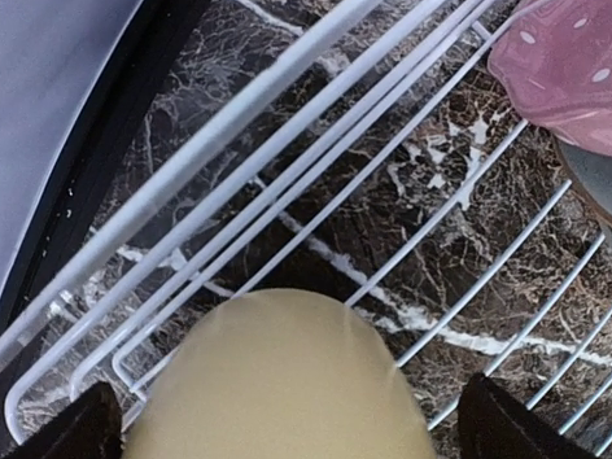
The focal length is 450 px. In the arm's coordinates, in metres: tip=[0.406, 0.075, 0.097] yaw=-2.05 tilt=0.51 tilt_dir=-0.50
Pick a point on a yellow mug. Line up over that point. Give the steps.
Yellow mug: pixel (280, 377)
Spot straight below the gripper: (291, 407)
Offset right in the picture ≈ -0.003 m
Offset up in the picture ≈ 0.010 m
Picture right, in the arm's axes = (cos(yaw), sin(yaw)) = (cos(-2.05), sin(-2.05)) = (-0.461, -0.887)
Picture up, in the arm's axes = (-sin(yaw), cos(yaw)) = (0.887, -0.461)
Move = offset right · picture right + offset up · picture up = -0.003 · (-0.461, -0.887) + 0.010 · (0.887, -0.461) = (0.010, -0.002) m
Goal = tip + move = (0.406, 0.075) + (0.010, -0.002) = (0.416, 0.073) m
Distance to move = √(0.010² + (-0.002)²) = 0.010 m
Lined up to begin with (within 0.02 m)? 0.010 < 0.02, so yes
